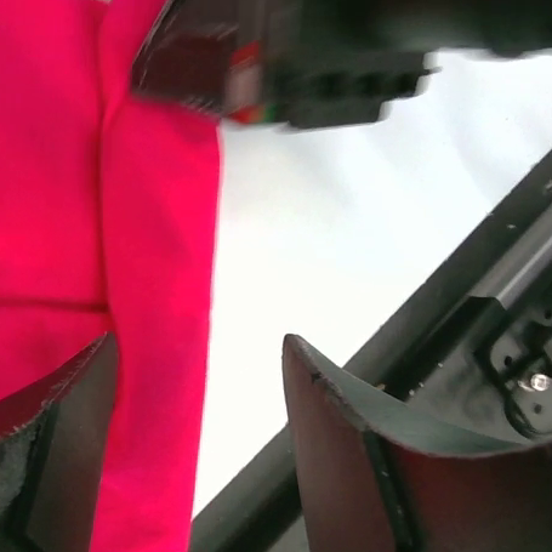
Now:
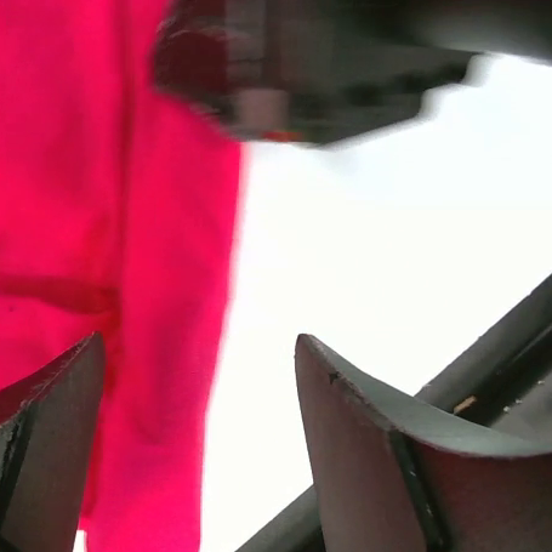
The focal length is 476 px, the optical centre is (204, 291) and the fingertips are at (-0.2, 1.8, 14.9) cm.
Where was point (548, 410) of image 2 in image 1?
[450, 392]
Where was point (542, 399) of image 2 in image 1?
[444, 381]
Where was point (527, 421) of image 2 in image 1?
[431, 403]
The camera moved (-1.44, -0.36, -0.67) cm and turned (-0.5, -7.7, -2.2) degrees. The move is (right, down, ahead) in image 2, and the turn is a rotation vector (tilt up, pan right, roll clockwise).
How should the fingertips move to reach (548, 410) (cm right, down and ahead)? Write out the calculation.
In image 1: (450, 392)
Lens distortion: too large to triangulate
Depth: about 25.7 cm
Right of the camera: about 18.9 cm
Down from the camera: about 6.5 cm
From the fingertips = (right, down, depth) - fingertips = (18.9, 6.5, 25.7) - (-0.2, 1.8, 14.9) = (19.1, 4.7, 10.8) cm
Between the fingers? no
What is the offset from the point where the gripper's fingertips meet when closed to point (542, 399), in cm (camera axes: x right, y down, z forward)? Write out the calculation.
In image 1: (444, 381)
Lens distortion: too large to triangulate
Depth: about 25.5 cm
Right of the camera: about 18.4 cm
Down from the camera: about 5.9 cm
From the fingertips = (right, down, depth) - fingertips = (18.4, 5.9, 25.5) - (-0.2, 1.8, 14.9) = (18.6, 4.1, 10.6) cm
Between the fingers? no
